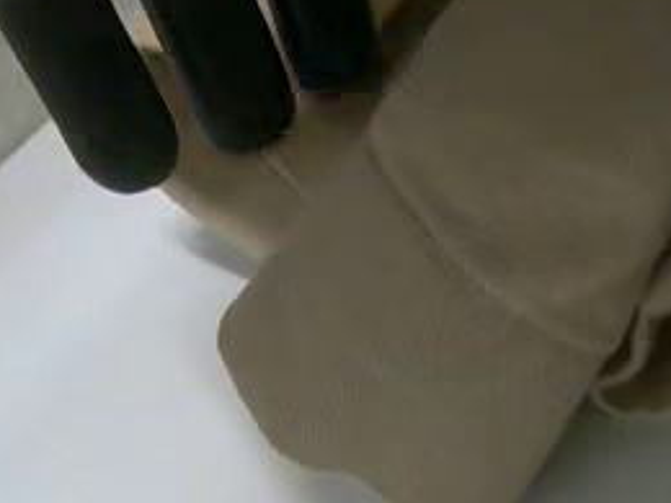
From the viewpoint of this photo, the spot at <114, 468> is 34.8 cm away.
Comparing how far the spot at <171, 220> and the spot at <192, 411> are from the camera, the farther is the spot at <171, 220>.
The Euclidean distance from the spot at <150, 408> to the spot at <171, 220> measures 9.8 cm.
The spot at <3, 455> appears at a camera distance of 38.5 cm.
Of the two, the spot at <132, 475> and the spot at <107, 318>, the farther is the spot at <107, 318>.
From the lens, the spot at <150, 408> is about 35.8 cm away.
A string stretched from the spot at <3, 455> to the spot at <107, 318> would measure 6.2 cm.
